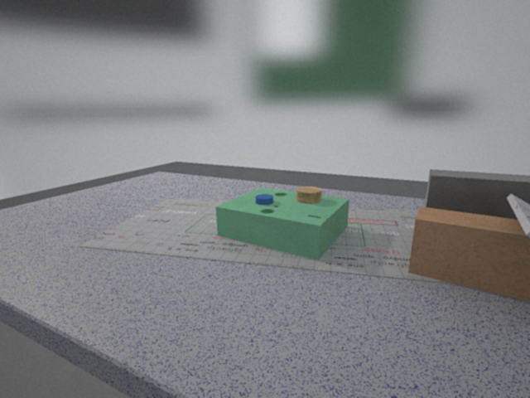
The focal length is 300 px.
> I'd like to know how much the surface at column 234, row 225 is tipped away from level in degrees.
90
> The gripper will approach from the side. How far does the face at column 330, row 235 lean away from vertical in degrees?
0
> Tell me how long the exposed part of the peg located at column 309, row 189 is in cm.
1.5
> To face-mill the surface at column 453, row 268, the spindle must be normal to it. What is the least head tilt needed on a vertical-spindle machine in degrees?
90
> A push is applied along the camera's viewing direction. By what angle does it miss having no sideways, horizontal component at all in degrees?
74
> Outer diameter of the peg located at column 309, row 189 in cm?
3.6
